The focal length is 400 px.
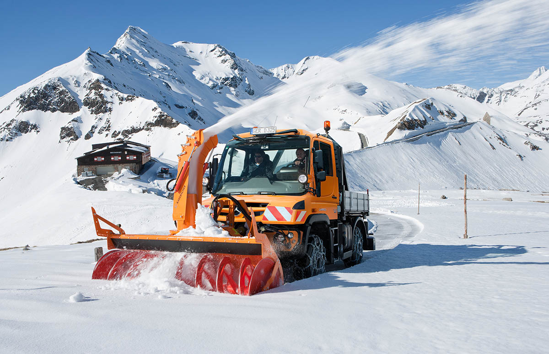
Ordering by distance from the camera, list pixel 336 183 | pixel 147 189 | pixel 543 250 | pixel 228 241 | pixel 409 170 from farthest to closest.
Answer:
pixel 409 170
pixel 147 189
pixel 543 250
pixel 336 183
pixel 228 241

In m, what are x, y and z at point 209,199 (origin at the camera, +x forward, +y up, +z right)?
(7.30, -0.41, -1.17)

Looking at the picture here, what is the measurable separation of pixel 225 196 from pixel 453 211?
30734 mm

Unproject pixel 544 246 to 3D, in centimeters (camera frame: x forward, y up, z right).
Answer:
(1248, -217, 835)

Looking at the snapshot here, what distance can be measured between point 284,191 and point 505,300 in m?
3.66

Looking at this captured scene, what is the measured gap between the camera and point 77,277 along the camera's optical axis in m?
6.33

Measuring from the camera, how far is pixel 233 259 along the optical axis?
18.4 ft

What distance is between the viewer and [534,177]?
258ft

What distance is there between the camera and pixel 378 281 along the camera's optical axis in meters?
7.00

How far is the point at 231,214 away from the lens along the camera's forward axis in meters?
6.65

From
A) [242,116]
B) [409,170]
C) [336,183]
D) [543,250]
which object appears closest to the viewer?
[242,116]

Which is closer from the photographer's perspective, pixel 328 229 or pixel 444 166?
pixel 328 229

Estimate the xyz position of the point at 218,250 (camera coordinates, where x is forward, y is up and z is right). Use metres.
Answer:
(5.59, -1.03, -0.77)

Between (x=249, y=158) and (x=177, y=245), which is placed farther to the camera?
(x=249, y=158)

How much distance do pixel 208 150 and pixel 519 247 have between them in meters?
10.5

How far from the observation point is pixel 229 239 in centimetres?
552

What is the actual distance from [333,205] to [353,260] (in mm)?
2359

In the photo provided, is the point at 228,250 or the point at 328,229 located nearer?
the point at 228,250

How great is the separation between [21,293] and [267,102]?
5789 millimetres

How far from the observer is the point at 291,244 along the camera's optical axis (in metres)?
6.58

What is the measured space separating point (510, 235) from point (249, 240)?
47.5ft

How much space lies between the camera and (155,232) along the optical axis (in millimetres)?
18766

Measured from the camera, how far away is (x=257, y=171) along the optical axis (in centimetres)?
747
